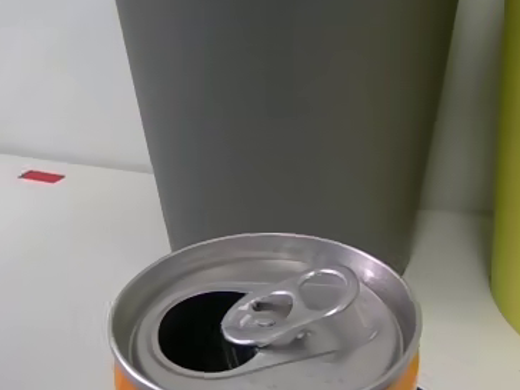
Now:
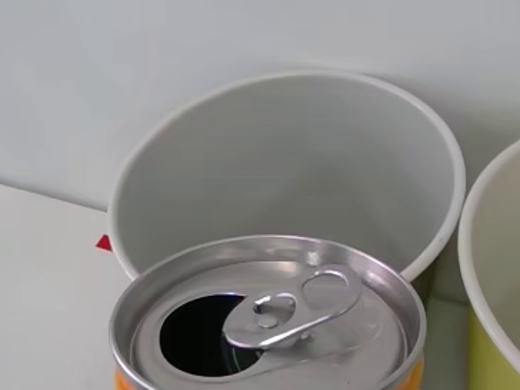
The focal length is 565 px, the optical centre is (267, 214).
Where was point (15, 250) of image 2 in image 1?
out of view
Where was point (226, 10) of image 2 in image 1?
out of view
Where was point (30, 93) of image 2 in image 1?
out of view
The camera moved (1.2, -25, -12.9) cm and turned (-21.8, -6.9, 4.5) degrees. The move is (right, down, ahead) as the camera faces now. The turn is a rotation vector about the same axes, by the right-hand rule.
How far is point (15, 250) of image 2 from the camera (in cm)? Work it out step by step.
Match in image 1: out of view, so can't triangulate
Depth: about 64.5 cm
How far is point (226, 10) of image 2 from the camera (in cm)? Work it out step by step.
Match in image 1: out of view, so can't triangulate
Depth: about 38.8 cm
